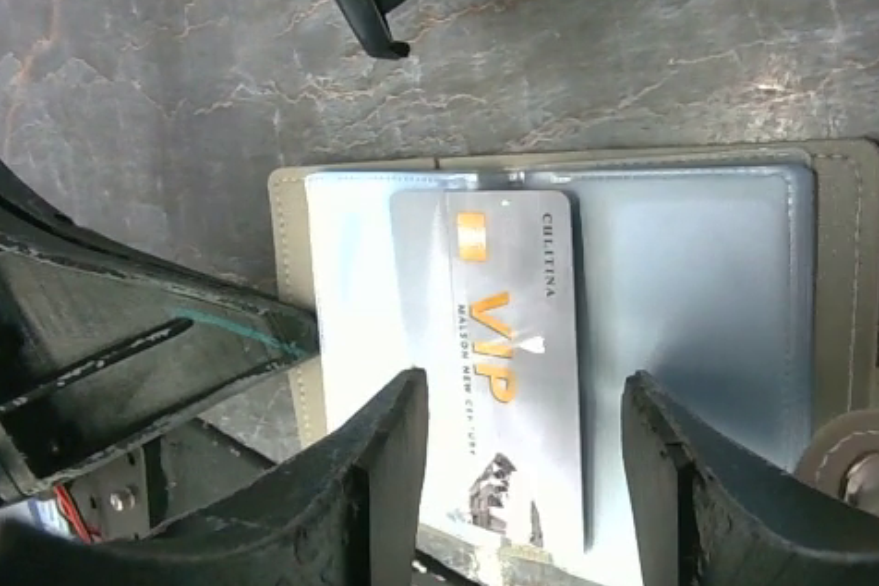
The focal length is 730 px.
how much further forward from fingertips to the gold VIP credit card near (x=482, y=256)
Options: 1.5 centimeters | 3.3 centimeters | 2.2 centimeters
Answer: 3.3 centimeters
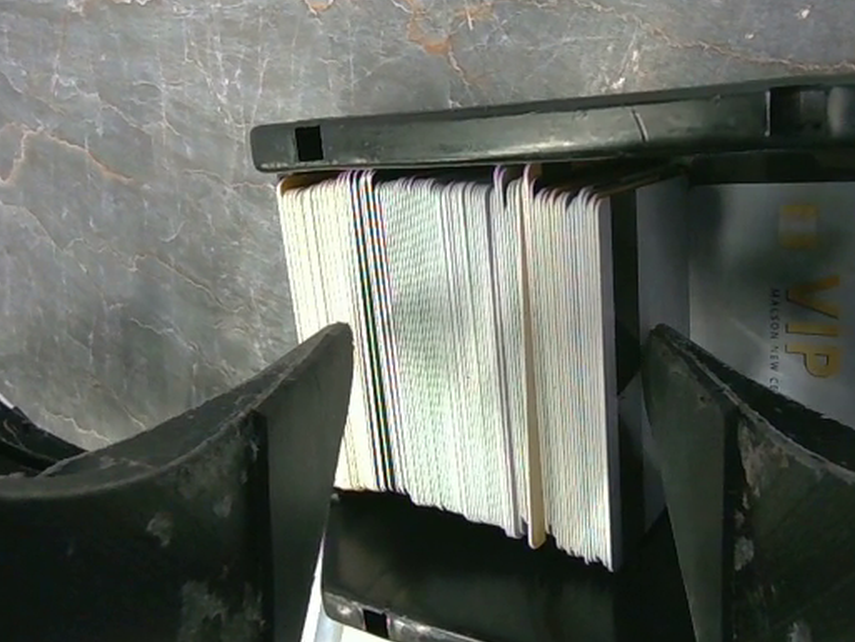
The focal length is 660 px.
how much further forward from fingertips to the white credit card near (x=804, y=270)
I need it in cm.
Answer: 2.1 centimeters
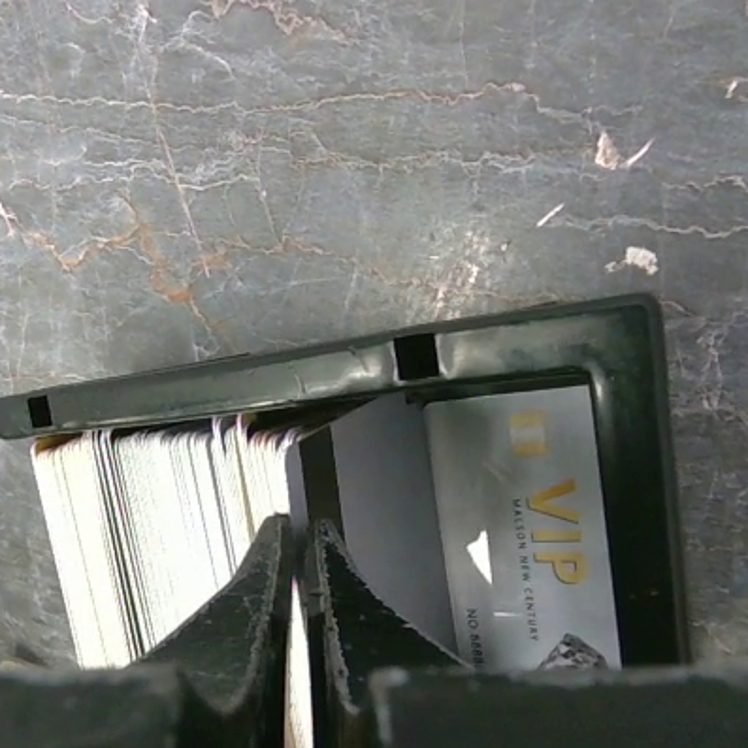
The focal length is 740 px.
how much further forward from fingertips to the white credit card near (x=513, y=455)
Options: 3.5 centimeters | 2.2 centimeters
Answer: 3.5 centimeters
